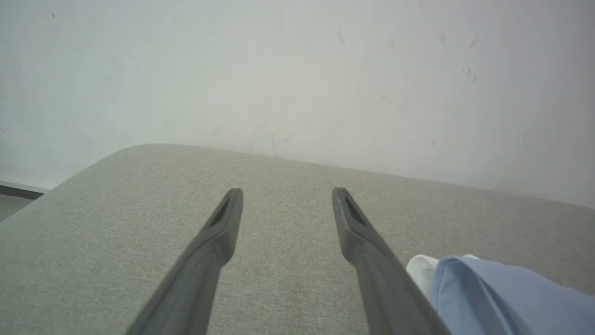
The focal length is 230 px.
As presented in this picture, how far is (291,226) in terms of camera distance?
26.9 centimetres

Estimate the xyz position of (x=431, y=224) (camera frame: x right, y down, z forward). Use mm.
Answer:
(180, 63, 305)

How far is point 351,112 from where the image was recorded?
21.14 inches

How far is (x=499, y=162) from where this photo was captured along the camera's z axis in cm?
55.9

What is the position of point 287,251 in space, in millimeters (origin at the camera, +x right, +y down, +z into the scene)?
(-11, 76, 237)

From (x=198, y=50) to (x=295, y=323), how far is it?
0.558 metres

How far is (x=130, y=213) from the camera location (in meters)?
0.267

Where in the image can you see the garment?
(502, 293)

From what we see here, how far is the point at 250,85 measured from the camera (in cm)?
52.9

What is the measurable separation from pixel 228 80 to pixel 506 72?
609 mm

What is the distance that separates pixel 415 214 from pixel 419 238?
54 mm

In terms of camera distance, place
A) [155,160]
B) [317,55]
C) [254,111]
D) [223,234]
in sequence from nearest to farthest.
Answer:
[223,234]
[155,160]
[317,55]
[254,111]

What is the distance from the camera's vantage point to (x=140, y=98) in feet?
1.875

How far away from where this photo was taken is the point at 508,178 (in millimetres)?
579

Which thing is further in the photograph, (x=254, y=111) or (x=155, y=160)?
(x=254, y=111)

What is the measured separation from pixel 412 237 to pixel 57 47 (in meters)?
0.867

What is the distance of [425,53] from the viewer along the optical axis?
460 mm

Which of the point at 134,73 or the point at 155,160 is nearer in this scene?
the point at 155,160
